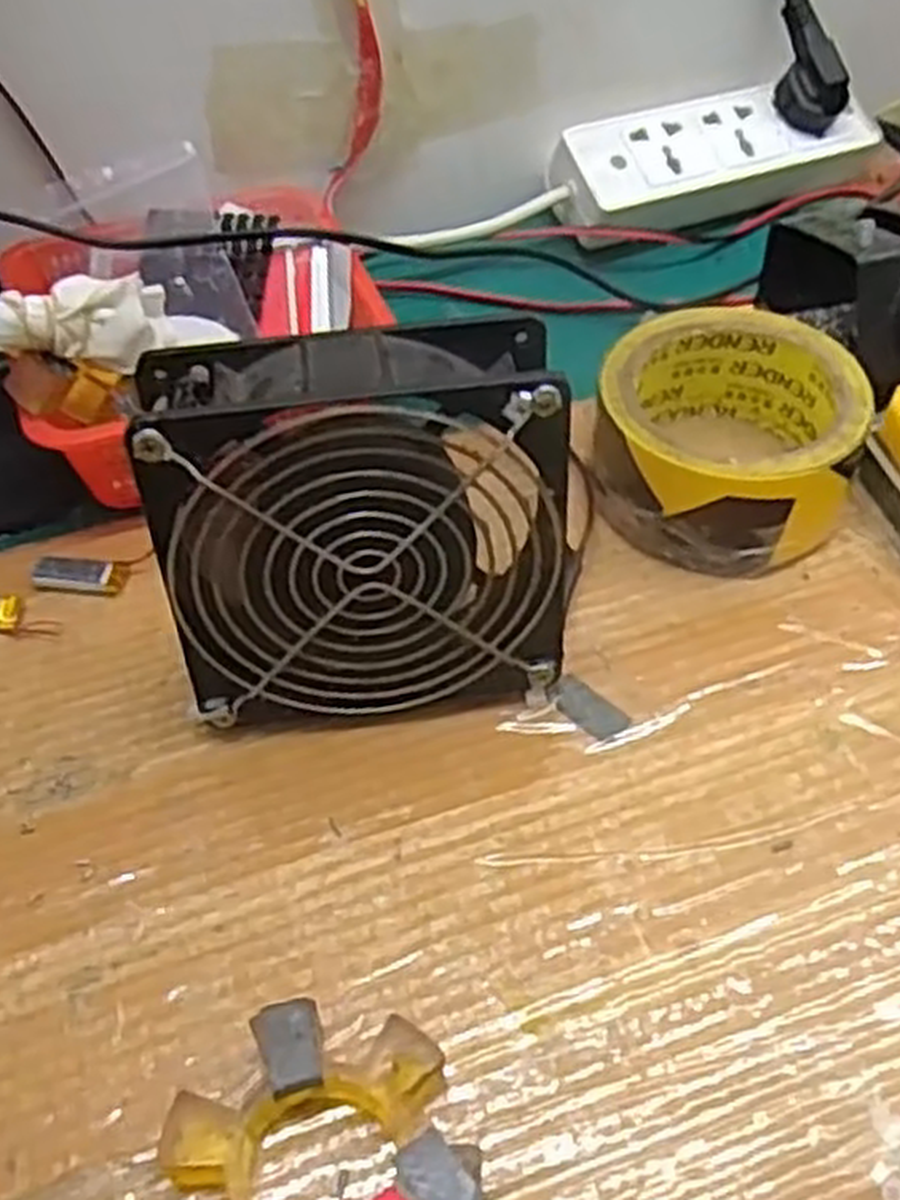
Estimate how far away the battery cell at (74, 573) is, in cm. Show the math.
Edges: (31, 571), (125, 580)
True size ~ 3.5 cm
Size in the image = sqrt((125 - 31)**2 + (580 - 571)**2) = 94 px
Focal length ~ 1120 px
Depth = focal length * true size / size in the image = 1120 * 3.5 / 94 = 41.7 cm
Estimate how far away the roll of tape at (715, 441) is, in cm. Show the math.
Edges: (592, 430), (872, 430)
True size ~ 10.5 cm
Size in the image = 872 - 592 = 280 px
Depth = focal length * true size / size in the image = 1120 * 10.5 / 280 = 42.0 cm
